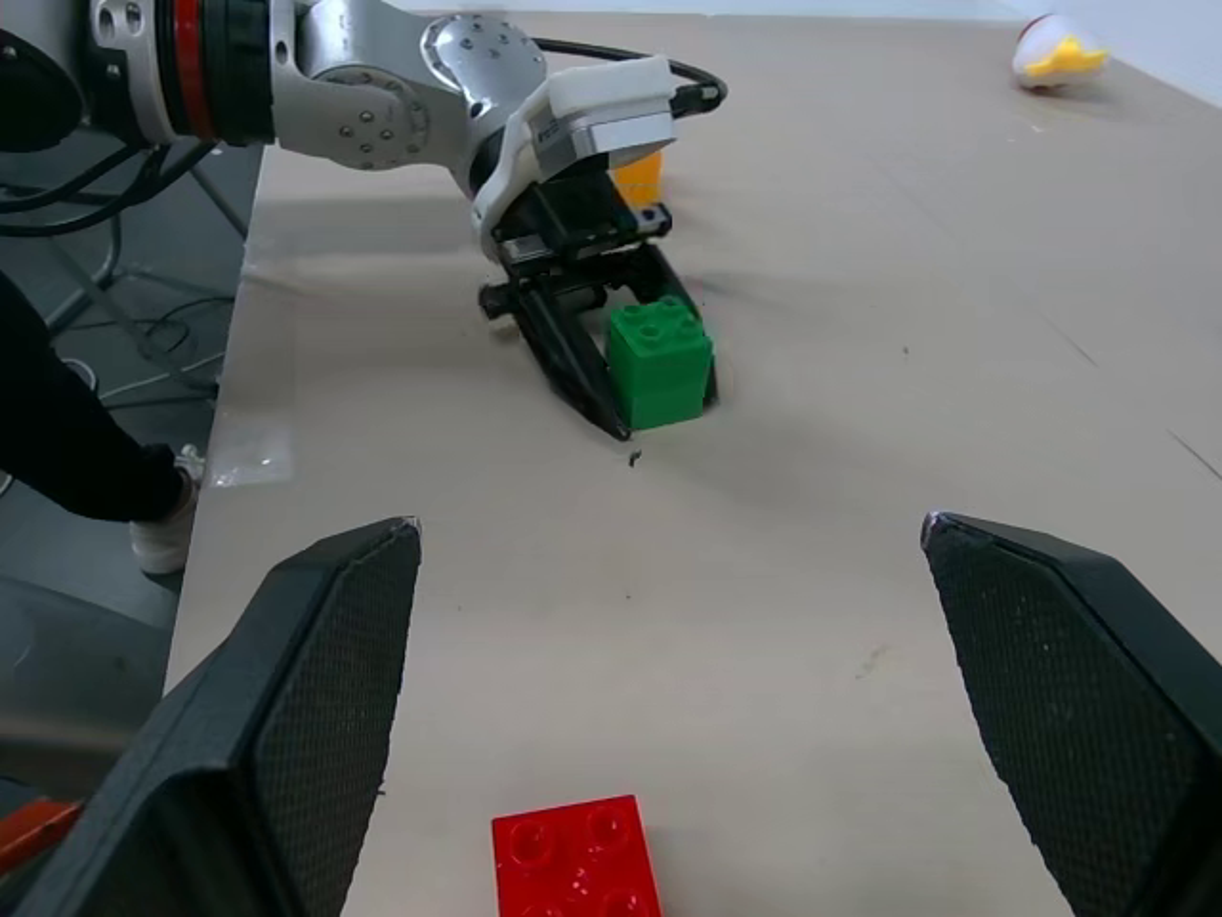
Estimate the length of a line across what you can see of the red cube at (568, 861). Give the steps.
Actual size ≈ 3.2 cm
Opposite edges: (495, 867), (649, 855)
Apparent size = sqrt((649 - 495)^2 + (867 - 855)^2) = 154 px
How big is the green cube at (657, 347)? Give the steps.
Actual size ≈ 4.8 cm
Opposite edges: (648, 305), (675, 422)
Apparent size = sqrt((675 - 648)^2 + (422 - 305)^2) = 120 px
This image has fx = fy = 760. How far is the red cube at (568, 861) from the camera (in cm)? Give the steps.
Depth = focal length * actual size / apparent size = 760 * 3.2 / 154 = 15.8 cm
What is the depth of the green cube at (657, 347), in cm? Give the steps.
Depth = focal length * actual size / apparent size = 760 * 4.8 / 120 = 30.4 cm
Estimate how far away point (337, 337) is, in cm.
33.2
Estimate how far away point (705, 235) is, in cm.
41.9
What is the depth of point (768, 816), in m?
0.20
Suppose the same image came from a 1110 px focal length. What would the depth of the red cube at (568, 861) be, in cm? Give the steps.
Depth = focal length * actual size / apparent size = 1110 * 3.2 / 154 = 23.1 cm
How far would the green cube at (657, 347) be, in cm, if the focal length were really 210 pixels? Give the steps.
Depth = focal length * actual size / apparent size = 210 * 4.8 / 120 = 8.4 cm
